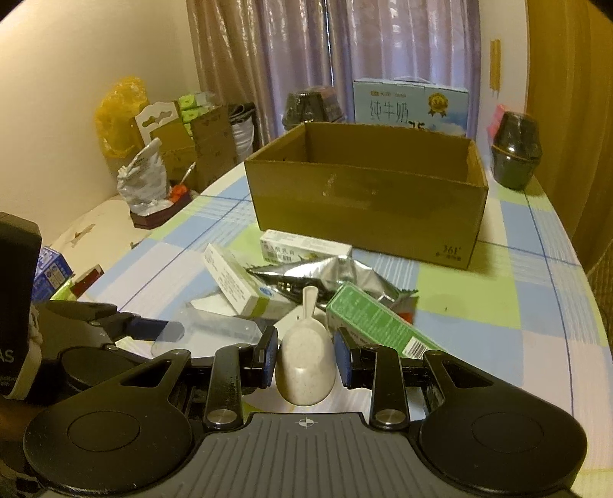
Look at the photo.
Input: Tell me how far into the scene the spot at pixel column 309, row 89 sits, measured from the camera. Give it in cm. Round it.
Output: about 68 centimetres
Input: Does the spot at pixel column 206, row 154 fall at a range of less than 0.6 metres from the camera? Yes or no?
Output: no
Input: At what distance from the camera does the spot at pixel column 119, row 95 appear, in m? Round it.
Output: about 1.22 metres
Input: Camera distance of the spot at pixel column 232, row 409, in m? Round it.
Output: about 0.06 metres
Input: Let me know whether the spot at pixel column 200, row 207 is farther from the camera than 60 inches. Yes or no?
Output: no
